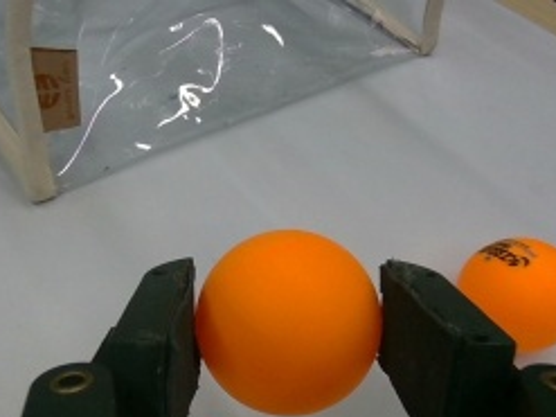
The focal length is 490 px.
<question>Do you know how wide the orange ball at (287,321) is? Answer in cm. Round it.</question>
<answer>A grasp on the orange ball at (287,321) requires a jaw opening of about 3 centimetres.</answer>
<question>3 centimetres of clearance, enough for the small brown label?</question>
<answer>yes</answer>
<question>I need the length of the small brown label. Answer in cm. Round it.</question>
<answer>At its longest, the small brown label measures roughly 3 centimetres.</answer>
